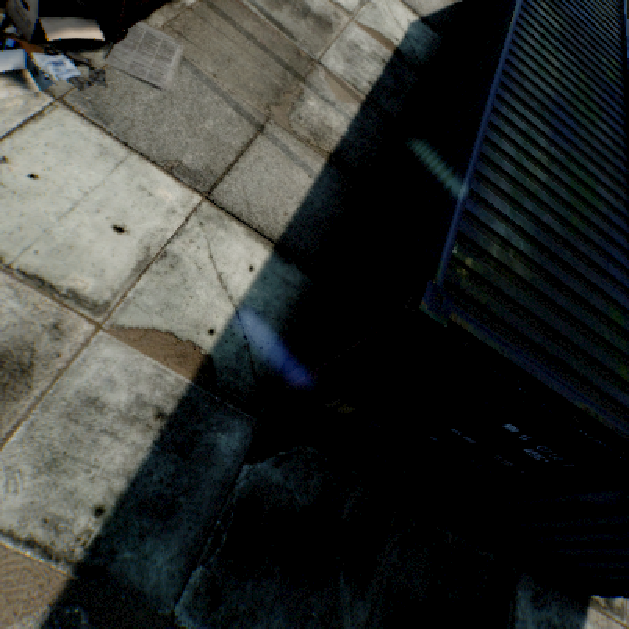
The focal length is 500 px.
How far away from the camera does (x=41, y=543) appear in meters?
4.75

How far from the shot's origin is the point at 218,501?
214 inches

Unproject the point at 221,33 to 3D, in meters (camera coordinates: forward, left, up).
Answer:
(7.76, 1.50, 4.58)

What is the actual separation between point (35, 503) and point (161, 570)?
1247 millimetres

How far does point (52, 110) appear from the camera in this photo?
20.0 feet

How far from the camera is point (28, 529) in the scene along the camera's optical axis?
475 centimetres

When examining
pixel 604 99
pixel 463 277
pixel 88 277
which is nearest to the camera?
pixel 463 277

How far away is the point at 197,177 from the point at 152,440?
329cm

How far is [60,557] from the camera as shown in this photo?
478 cm

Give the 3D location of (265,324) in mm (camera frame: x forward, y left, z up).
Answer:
(6332, 572, -78)

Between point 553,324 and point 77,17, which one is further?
point 77,17

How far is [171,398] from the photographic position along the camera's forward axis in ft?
18.3

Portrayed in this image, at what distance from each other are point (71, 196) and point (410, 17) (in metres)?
8.85

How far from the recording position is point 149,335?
569 centimetres

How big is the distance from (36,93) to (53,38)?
0.68 meters

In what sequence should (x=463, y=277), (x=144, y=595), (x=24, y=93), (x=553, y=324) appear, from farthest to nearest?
(x=24, y=93)
(x=144, y=595)
(x=553, y=324)
(x=463, y=277)

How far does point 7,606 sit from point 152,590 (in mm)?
1072

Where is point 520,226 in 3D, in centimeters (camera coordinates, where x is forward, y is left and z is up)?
(456, -199, 86)

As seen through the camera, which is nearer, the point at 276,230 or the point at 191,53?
the point at 276,230

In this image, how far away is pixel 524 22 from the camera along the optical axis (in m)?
6.56

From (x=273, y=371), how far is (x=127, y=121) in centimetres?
372

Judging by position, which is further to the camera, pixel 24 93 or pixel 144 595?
pixel 24 93

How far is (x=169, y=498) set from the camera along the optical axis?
5.27 metres
